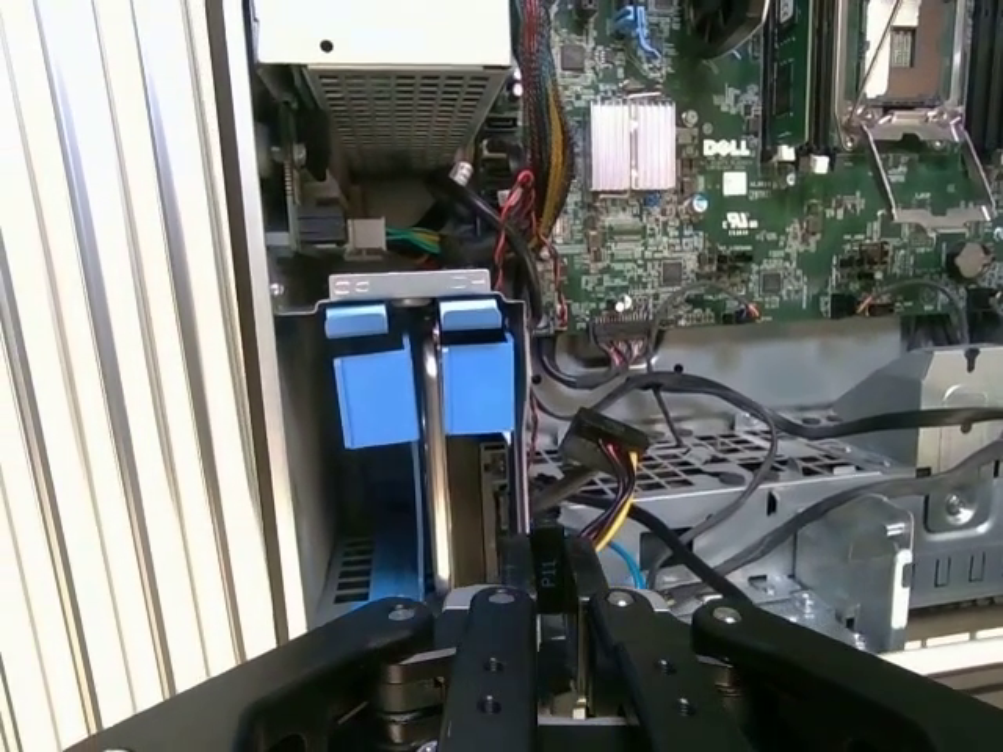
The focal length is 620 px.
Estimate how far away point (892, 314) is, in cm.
35.6
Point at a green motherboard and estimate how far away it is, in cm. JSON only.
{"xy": [800, 234], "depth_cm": 33.9}
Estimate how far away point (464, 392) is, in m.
0.180
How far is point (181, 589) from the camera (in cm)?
33.7
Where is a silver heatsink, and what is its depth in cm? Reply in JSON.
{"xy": [632, 133], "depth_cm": 30.8}
